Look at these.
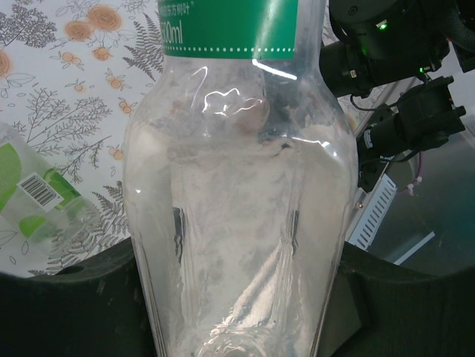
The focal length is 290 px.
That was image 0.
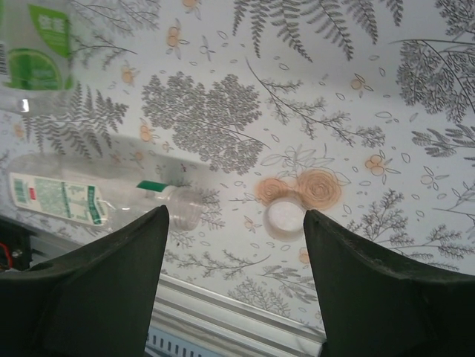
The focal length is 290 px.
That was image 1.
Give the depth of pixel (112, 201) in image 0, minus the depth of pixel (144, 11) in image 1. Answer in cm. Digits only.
5.7
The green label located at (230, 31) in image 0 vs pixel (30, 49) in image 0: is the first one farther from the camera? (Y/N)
N.
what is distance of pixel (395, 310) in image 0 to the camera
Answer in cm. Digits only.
5.0
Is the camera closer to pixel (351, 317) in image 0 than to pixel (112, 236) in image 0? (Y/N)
Y.
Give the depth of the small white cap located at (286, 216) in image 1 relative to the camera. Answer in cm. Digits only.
27.6
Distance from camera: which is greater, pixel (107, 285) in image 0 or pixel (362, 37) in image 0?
pixel (362, 37) in image 0
